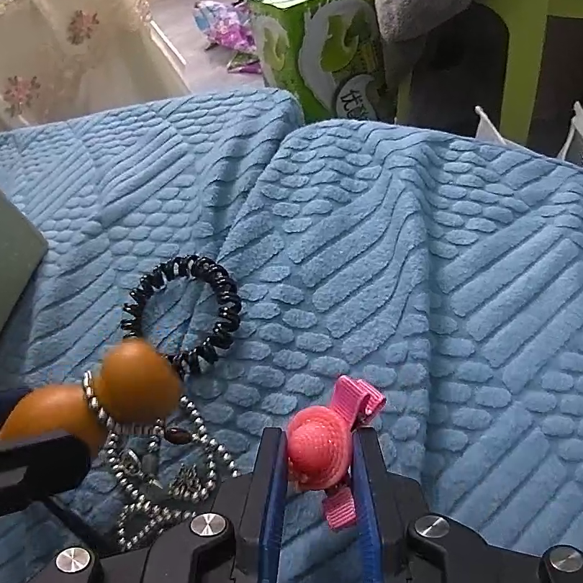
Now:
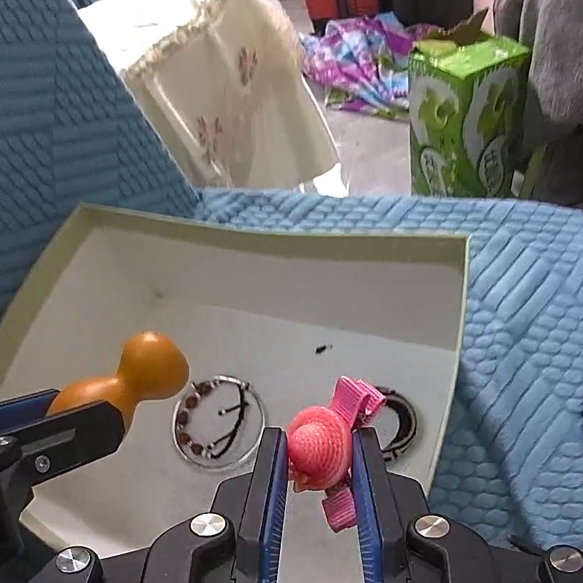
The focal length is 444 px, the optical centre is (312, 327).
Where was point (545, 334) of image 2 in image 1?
[139, 220]
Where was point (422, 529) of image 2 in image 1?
on the gripper
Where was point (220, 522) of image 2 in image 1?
on the gripper
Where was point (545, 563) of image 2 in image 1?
on the gripper
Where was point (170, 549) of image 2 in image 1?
on the gripper
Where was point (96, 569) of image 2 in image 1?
on the gripper
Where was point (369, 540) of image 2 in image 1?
on the gripper
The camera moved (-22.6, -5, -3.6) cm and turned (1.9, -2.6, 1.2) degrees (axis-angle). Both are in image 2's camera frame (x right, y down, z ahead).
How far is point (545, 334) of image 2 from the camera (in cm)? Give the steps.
In image 1: (139, 220)
Lens distortion: too large to triangulate
Depth by eye ≈ 25.1 cm
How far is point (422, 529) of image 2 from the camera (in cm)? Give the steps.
In image 1: it moves with the camera, so can't triangulate
Depth by eye ≈ 7.6 cm
